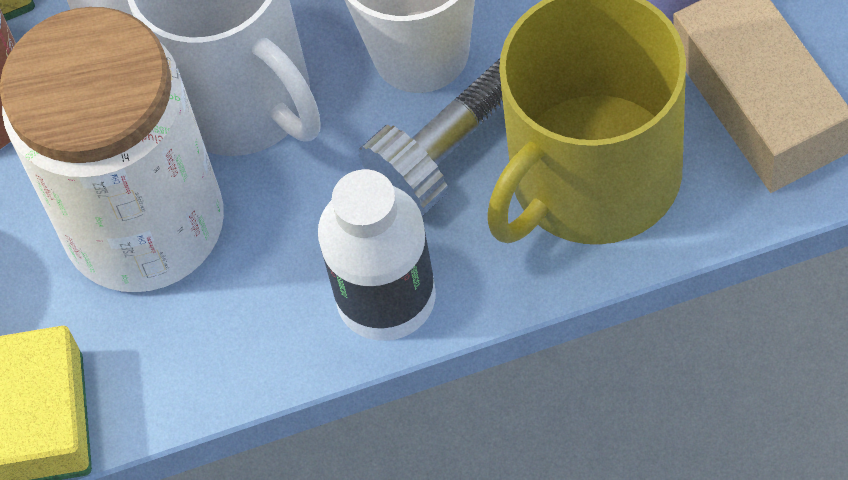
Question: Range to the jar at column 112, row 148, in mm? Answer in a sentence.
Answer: It's about 1051 mm away.

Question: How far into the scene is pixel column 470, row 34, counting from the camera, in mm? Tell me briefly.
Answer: 1203 mm.

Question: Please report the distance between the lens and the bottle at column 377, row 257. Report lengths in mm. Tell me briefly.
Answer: About 1082 mm from the camera.

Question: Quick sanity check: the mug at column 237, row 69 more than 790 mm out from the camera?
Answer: yes

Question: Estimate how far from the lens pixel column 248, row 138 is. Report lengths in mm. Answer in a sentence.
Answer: The depth is 1196 mm.

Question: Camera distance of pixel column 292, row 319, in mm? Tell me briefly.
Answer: 1162 mm, roughly.

